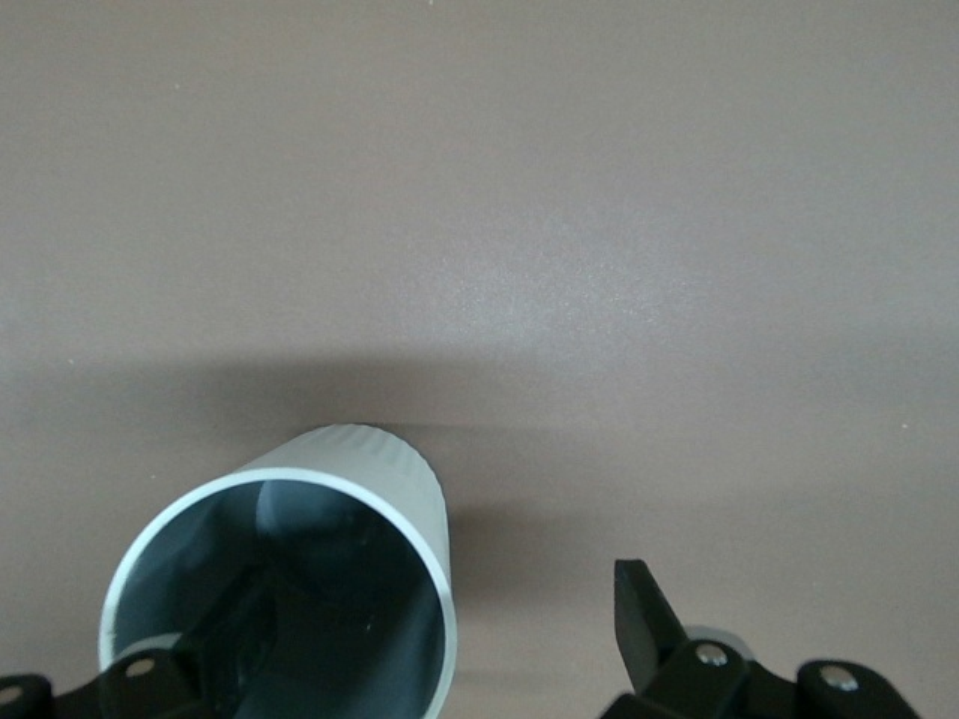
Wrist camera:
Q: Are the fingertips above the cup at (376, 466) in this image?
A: No.
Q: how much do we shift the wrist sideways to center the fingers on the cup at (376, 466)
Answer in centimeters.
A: I'd say 2.0 centimeters left.
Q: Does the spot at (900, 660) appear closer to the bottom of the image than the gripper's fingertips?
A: Yes.
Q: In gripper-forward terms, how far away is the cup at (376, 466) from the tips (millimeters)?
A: 9 millimeters.
